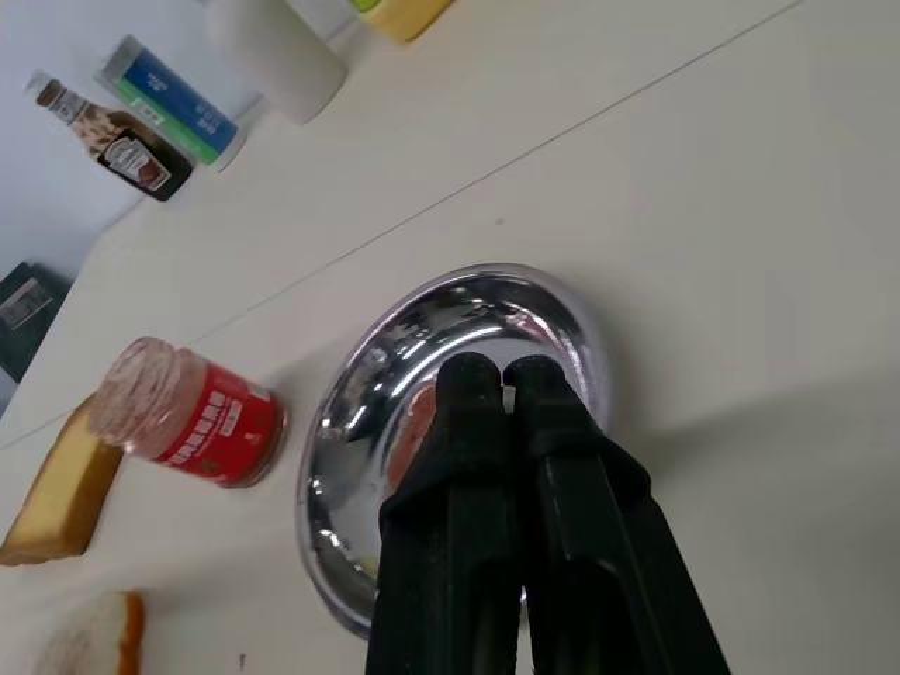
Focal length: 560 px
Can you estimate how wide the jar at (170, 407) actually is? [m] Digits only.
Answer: 0.055
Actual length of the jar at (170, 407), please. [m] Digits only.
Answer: 0.093
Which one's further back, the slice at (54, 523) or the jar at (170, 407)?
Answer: slice
